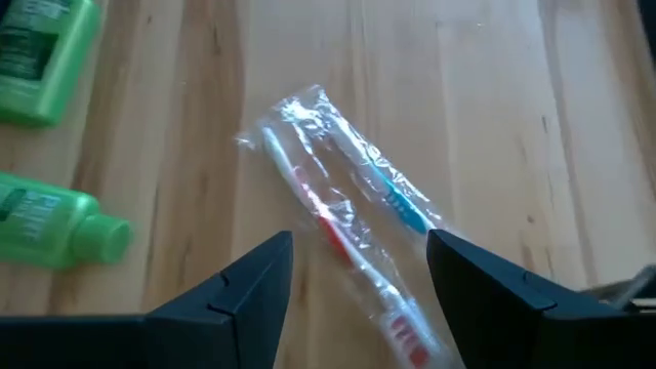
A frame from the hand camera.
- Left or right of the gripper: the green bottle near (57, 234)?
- Left.
